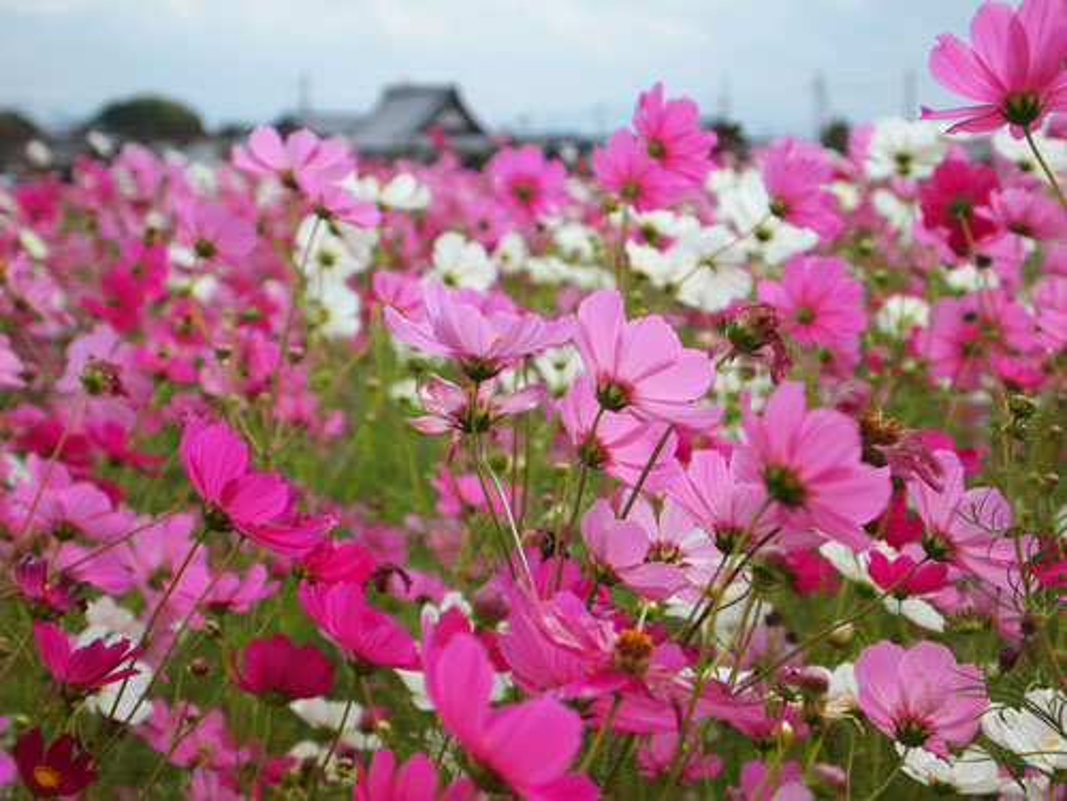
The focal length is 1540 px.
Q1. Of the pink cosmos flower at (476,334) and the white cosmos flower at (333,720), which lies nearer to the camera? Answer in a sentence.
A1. The pink cosmos flower sits closer.

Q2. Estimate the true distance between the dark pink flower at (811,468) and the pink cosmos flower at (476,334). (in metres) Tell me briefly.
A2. Close to 0.150 meters.

